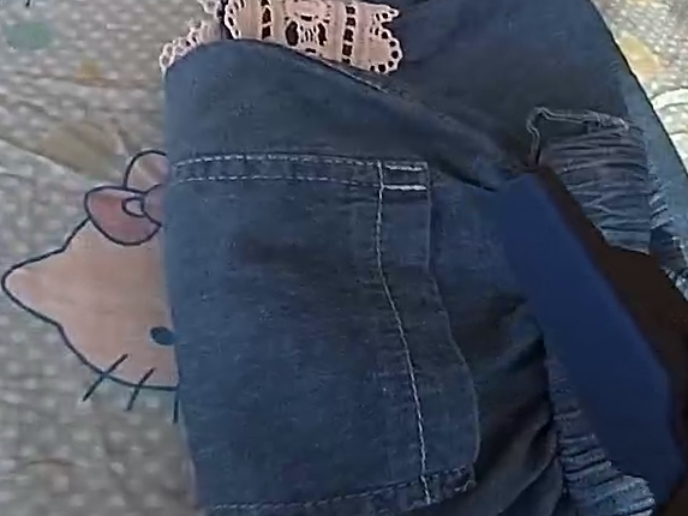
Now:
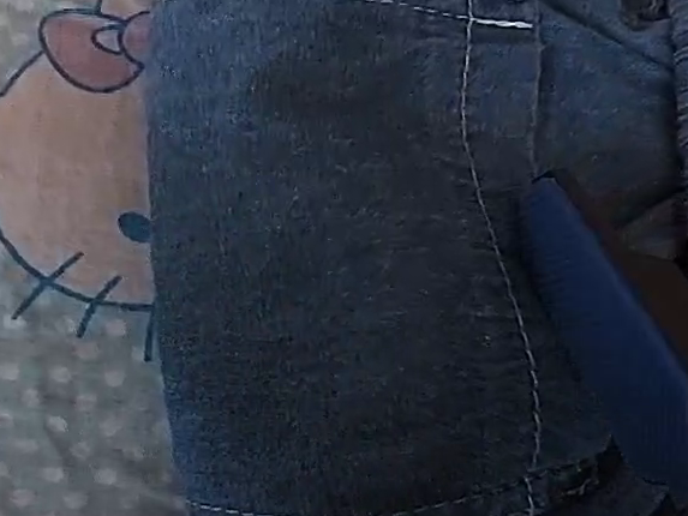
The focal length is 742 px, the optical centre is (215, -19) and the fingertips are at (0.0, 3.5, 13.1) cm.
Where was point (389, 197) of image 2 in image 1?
[322, 308]
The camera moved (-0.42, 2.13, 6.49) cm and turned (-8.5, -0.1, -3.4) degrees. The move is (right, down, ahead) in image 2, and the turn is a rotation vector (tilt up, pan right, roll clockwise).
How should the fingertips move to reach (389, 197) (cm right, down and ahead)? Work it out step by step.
Match in image 1: (322, 308)
Lens distortion: large, but it mostly cancels out here
Without the rotation = (322, 308) rotated by (8.5, 0.1, 3.4) degrees = (302, 189)
Shift in x = 302 - 389 = -87 px
Pixels from centre = 302 - 215 = 87 px
Depth = (focal length * move right - pixels from centre * move ahead) / shift = (742 * (-0.42) - 87 * 6.49) / (-87) = (-311.64 - 564.63) / (-87) = -876.27 / (-87) = 10.1 cm
Right of the camera ~ 2.5 cm
Down from the camera ~ 3.1 cm
From the fingertips = (right, down, depth) - fingertips = (2.5, 3.1, 10.1) - (0.0, 3.5, 13.1) = (2.5, -0.4, -3.0) cm
Would closing now pinch that exact spot? maybe
